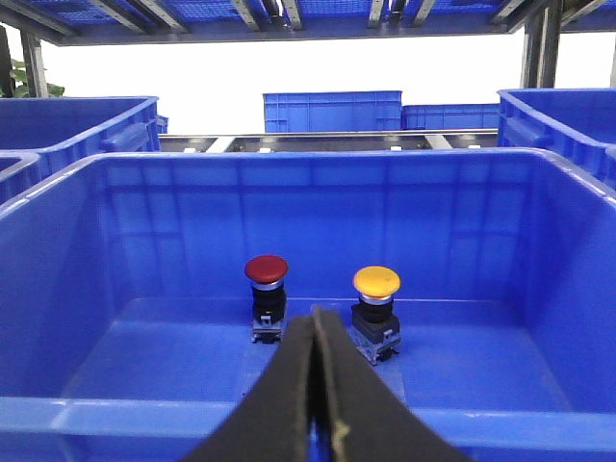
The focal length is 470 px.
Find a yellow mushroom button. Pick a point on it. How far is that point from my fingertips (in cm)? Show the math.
Where the fingertips would meet: pixel (314, 349), depth ≈ 11.7 cm
Yellow mushroom button: pixel (375, 281), depth ≈ 38.1 cm
Forward = object depth - fingertip depth = 38.1 - 11.7 = 26.4 cm
Right of the fingertips ≈ 5.1 cm
Down from the fingertips ≈ 1.7 cm
Total distance = √(forward² + right² + down²) = √(26.4² + 5.1² + 1.7²) = 26.9 cm
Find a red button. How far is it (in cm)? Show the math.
Location: (266, 269)
Edge pixels: (244, 269), (287, 269)
Size in the image = 287 - 244 = 43 px
True size ≈ 3.6 cm
Depth = focal length × true size / size in the image = 470 × 3.6 / 43 = 39.3 cm
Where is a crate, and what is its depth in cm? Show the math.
Location: (347, 111)
Edge pixels: (265, 113), (401, 110)
Size in the image = √((401 - 265)² + (113 - 110)²) = 136 px
True size ≈ 37.7 cm
Depth = focal length × true size / size in the image = 470 × 37.7 / 136 = 130.3 cm
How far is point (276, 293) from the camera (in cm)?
40.4
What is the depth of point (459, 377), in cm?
38.3
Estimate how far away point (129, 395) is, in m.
0.38
